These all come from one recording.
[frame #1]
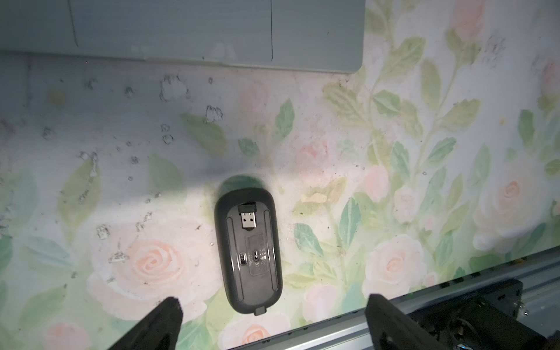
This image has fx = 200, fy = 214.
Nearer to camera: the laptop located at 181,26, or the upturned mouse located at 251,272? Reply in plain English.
The laptop located at 181,26 and the upturned mouse located at 251,272 differ in depth, and the closer of them is the laptop.
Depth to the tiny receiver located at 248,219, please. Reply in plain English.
The tiny receiver located at 248,219 is at a depth of 6.8 inches.
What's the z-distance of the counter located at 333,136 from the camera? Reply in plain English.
In camera coordinates, the counter located at 333,136 has a depth of 7.8 inches.
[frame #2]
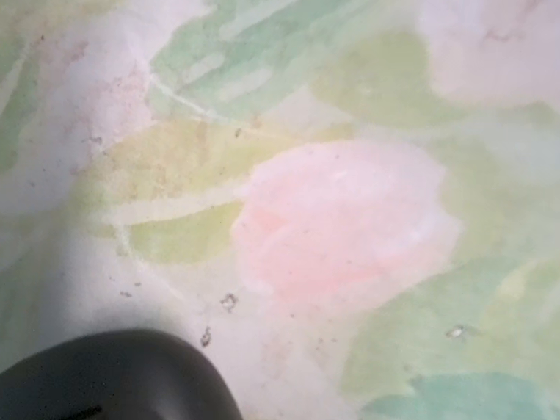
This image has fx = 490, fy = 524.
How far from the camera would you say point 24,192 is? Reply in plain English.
Point 24,192 appears at a camera distance of 3.8 inches.
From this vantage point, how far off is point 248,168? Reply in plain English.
In this image, the depth of point 248,168 is roughly 3.9 inches.
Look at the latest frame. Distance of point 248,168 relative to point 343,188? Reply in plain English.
The segment joining point 343,188 and point 248,168 has a length of 0.7 inches.
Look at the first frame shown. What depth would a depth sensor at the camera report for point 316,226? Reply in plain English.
Point 316,226 has a depth from the camera of 8.4 inches.
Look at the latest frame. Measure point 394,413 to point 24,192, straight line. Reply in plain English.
As the crow flies, point 394,413 to point 24,192 is 3.3 inches.
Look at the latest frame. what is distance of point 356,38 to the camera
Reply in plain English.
From where the picture was taken, point 356,38 is about 4.0 inches away.
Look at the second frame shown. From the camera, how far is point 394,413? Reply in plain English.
The estimated depth of point 394,413 from the camera is 3.9 inches.
